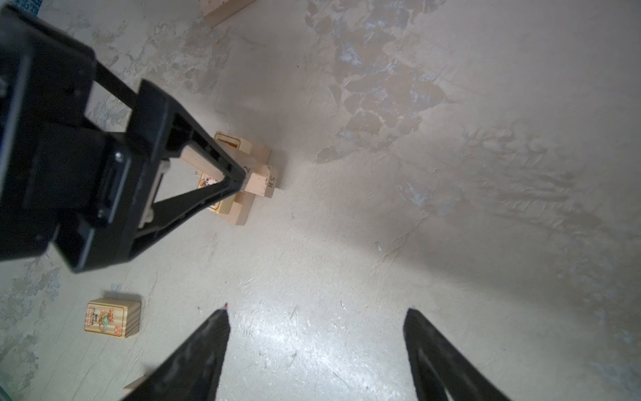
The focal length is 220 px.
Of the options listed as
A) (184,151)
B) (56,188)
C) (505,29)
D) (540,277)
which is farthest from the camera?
(505,29)

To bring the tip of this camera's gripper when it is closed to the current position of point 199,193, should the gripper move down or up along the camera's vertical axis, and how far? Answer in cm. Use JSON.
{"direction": "up", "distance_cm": 5.2}

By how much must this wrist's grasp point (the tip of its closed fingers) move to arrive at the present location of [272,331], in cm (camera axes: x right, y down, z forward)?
(-3.8, 6.0, 10.4)

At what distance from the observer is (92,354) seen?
0.825 feet

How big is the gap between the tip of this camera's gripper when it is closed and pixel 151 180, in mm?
84

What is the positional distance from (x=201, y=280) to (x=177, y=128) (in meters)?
0.18

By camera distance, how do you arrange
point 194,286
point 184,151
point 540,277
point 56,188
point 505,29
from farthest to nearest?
point 194,286, point 505,29, point 540,277, point 184,151, point 56,188

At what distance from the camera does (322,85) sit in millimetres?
216

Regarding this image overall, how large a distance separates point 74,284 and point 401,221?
384 mm

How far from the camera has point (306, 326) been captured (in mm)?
191

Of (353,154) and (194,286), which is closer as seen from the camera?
(353,154)

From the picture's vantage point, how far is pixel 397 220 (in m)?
0.18

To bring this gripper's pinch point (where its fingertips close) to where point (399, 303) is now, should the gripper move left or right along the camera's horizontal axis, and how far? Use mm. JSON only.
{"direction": "right", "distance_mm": 64}

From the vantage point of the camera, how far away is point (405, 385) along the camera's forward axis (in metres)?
0.17

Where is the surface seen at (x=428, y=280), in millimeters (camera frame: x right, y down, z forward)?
(84, 59, 170)

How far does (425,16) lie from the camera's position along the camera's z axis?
197 millimetres

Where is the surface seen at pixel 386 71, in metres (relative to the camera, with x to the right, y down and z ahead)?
(0.061, -0.104, 0.200)

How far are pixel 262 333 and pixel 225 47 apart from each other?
28.3cm

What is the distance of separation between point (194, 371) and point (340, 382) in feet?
0.49

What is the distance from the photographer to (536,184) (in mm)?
159

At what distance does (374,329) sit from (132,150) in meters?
0.18

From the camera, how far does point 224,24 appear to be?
0.857 ft

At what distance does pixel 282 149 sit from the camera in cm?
21.9

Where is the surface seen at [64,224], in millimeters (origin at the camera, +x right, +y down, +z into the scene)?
(-93, 10, 83)

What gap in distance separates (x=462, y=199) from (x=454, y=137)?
46 mm

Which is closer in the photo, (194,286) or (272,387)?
(272,387)

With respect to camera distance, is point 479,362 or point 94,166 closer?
point 94,166
